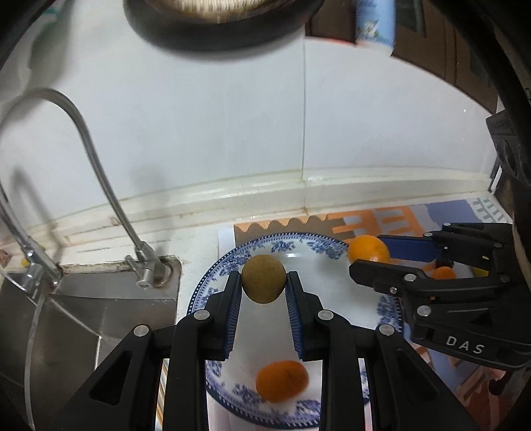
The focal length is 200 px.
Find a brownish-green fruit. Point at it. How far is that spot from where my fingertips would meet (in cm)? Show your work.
Where the fingertips would meet: pixel (262, 278), depth ≈ 13.1 cm
Brownish-green fruit: pixel (263, 278), depth ≈ 10.8 cm
Ahead = object depth − fingertip depth = 10.8 − 13.1 = -2.3 cm
Right of the fingertips ≈ 0.0 cm
Down from the fingertips ≈ -0.6 cm
Distance = √(ahead² + right² + down²) = √((-2.3)² + 0.0² + (-0.6)²) = 2.4 cm
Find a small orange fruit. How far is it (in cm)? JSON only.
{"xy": [282, 380], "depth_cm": 11.2}
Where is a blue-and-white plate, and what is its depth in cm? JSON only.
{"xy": [292, 245], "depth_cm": 24.5}
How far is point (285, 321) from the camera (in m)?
0.182
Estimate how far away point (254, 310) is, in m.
0.192
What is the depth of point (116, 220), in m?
0.269
